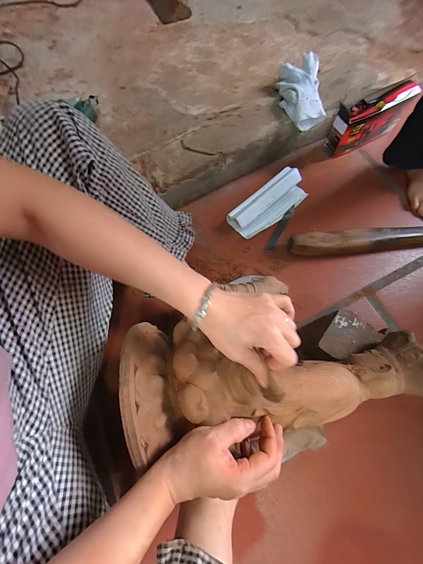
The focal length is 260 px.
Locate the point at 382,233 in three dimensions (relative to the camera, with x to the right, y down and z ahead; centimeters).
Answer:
(39.0, -11.1, 58.4)

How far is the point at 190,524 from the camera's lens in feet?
1.043

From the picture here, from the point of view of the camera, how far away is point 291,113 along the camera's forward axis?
0.646 meters

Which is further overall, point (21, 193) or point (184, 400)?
point (184, 400)

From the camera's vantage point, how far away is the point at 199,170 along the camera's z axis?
593 millimetres

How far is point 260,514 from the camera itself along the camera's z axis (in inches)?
16.99

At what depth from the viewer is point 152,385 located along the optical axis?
12.21 inches

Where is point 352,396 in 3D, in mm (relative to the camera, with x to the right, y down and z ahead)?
(169, 137, 306)

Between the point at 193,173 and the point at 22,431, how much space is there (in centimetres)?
54.3

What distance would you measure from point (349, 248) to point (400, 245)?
0.138 metres

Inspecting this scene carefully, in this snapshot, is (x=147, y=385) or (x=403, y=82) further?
(x=403, y=82)

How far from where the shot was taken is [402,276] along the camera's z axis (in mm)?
592

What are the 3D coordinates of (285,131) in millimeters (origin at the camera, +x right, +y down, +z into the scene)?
(190, -388, 661)

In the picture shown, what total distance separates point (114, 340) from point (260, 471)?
0.383 meters

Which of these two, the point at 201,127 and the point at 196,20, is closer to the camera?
the point at 201,127

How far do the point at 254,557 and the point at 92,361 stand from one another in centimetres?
39.7

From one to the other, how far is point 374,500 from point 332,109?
0.868 metres

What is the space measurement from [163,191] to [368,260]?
1.657 feet

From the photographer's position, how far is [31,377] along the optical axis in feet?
0.997

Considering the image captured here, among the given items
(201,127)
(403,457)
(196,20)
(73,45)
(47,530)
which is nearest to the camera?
(47,530)

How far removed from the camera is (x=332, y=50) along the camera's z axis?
89.5 centimetres

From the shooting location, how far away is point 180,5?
2.926ft

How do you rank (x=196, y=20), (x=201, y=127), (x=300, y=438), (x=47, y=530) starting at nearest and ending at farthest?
(x=47, y=530), (x=300, y=438), (x=201, y=127), (x=196, y=20)
